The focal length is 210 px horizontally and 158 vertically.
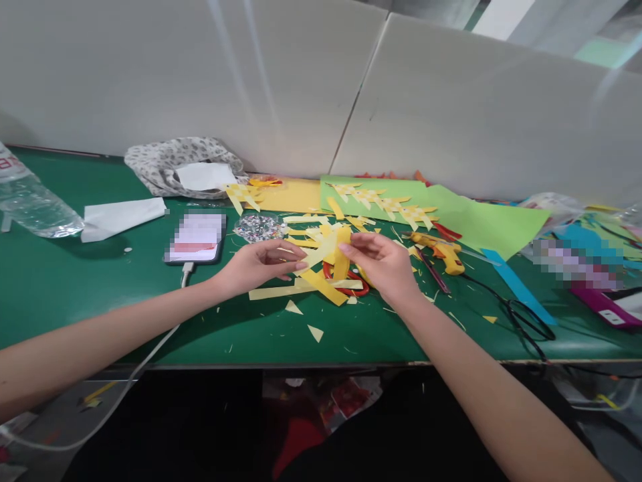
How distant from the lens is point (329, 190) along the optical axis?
1.855 ft

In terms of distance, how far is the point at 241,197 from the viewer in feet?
1.438

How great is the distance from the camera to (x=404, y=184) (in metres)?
0.633

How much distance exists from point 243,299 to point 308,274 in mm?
102

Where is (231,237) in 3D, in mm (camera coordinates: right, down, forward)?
(-164, -9, 371)

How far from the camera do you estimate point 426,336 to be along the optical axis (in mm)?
238

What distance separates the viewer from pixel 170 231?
0.342 meters

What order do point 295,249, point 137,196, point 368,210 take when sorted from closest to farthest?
point 295,249 → point 368,210 → point 137,196

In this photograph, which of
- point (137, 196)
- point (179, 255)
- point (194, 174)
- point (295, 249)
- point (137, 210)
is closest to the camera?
point (295, 249)

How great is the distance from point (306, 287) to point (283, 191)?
352 millimetres

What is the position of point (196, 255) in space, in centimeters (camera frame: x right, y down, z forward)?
(-19.7, 3.0, 31.6)

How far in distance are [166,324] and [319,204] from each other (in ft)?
1.363

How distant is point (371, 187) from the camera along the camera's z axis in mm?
607

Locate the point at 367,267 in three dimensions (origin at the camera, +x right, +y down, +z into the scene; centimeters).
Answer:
(5.6, 4.1, 26.0)

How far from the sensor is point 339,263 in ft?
0.972

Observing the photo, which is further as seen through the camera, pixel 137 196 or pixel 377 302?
pixel 137 196

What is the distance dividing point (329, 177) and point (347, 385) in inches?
38.56

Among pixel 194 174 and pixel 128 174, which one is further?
pixel 128 174

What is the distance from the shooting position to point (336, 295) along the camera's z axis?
11.78 inches

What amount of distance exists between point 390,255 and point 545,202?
0.511 metres

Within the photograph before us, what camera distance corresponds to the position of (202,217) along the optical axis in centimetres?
39.7

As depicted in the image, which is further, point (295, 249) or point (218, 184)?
point (218, 184)

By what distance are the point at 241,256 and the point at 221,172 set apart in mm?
357
